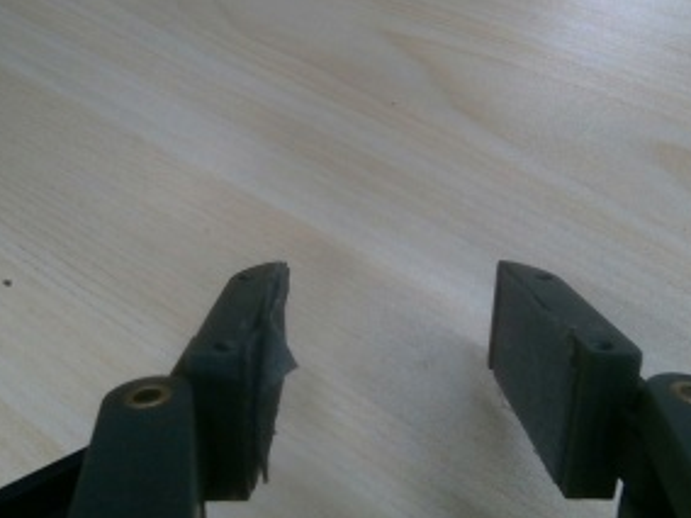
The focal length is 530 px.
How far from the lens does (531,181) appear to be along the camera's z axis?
5.70 inches

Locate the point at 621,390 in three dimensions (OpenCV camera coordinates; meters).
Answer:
(0.037, 0.017, 0.070)

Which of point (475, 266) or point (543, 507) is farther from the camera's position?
point (475, 266)

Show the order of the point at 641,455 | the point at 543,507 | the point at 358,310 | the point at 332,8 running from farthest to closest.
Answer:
the point at 332,8, the point at 358,310, the point at 543,507, the point at 641,455

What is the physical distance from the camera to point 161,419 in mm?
62

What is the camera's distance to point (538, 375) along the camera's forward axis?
3.23 inches

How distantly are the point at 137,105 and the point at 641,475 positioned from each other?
166 millimetres

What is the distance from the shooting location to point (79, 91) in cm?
17.5

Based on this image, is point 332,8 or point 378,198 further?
point 332,8

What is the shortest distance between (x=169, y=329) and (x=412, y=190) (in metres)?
0.07

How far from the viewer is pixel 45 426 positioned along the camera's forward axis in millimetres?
131

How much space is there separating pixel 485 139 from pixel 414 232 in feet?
0.12

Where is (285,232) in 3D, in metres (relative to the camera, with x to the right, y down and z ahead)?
(-0.016, -0.007, 0.146)

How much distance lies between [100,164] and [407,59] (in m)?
0.10

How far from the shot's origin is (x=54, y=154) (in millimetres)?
165

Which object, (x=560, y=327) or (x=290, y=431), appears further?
(x=290, y=431)

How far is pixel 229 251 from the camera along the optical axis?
14.6 centimetres

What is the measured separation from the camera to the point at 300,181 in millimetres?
152

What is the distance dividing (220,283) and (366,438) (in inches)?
2.20

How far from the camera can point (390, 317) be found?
5.25 inches

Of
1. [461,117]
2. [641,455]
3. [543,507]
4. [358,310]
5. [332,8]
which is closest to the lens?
[641,455]

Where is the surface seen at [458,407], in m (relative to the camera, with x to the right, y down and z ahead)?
(0.027, 0.035, 0.123)

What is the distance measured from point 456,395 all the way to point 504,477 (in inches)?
0.81
